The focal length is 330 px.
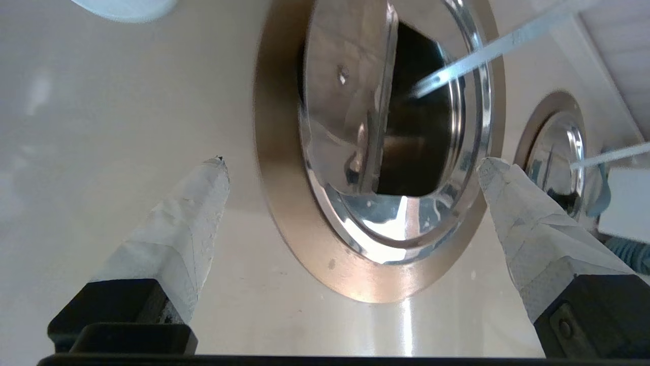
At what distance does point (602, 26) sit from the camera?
426mm

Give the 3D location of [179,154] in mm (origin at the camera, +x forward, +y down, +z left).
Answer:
(169, -17, 75)

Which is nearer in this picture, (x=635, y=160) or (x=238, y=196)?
(x=238, y=196)

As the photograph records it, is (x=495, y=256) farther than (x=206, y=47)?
Yes

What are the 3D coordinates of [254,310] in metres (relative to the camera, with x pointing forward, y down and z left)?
(0.202, 0.075, 0.044)

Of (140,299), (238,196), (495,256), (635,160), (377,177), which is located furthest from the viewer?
(635,160)

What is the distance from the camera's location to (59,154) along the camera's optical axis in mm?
139

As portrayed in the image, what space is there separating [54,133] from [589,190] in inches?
29.92

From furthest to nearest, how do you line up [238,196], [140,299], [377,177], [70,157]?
[377,177] → [238,196] → [70,157] → [140,299]

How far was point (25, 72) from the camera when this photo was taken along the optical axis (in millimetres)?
132

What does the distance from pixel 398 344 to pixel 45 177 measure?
0.28 m

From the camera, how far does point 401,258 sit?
282 mm

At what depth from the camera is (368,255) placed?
10.18 inches

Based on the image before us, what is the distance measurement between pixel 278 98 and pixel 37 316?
15.7 cm

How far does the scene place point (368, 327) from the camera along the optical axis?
0.27m

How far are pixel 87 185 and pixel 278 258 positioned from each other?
0.362ft

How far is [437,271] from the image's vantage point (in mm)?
324

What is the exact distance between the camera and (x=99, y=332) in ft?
0.20

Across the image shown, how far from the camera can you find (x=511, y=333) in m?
0.46

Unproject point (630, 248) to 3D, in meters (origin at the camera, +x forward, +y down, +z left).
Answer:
(0.654, 0.122, -0.611)

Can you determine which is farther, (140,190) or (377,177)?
(377,177)

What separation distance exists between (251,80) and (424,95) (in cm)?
16.6
